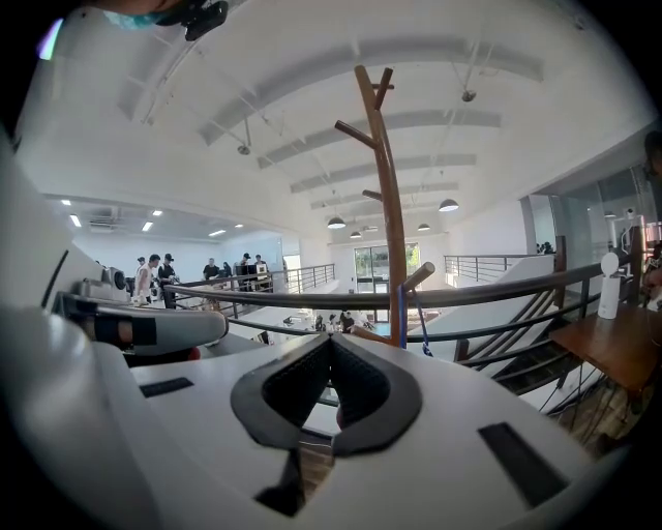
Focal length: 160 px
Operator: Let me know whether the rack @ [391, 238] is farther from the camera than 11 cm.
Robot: yes
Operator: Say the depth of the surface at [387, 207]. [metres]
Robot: around 0.258 m
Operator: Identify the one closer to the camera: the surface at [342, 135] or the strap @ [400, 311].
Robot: the strap @ [400, 311]
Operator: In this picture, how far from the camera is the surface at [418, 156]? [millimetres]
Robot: around 3207 mm
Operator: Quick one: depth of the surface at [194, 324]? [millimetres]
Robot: around 100 mm
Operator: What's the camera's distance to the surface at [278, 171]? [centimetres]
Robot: around 362.1 cm
